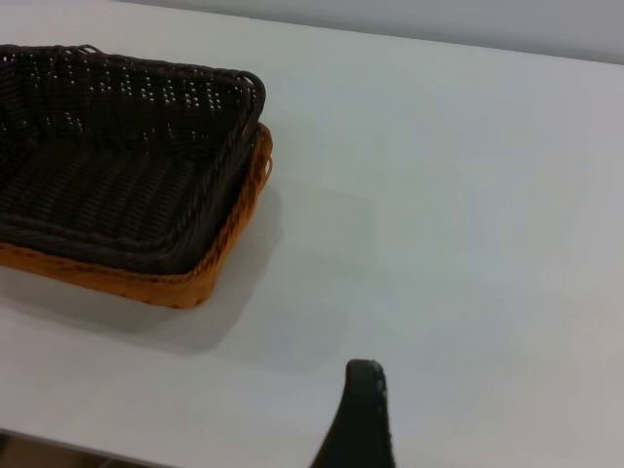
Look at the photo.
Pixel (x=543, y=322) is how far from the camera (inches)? 21.0 inches
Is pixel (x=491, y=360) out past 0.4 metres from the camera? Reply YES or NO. YES
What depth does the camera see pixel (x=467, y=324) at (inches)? 21.0 inches
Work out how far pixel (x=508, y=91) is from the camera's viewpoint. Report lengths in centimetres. 70.8 centimetres
